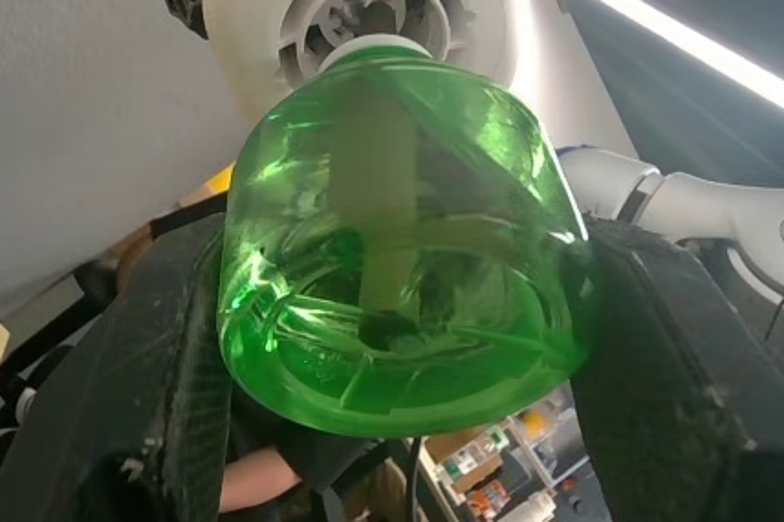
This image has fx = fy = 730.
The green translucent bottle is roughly 40 millimetres across.
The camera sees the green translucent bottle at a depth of 77 millimetres.
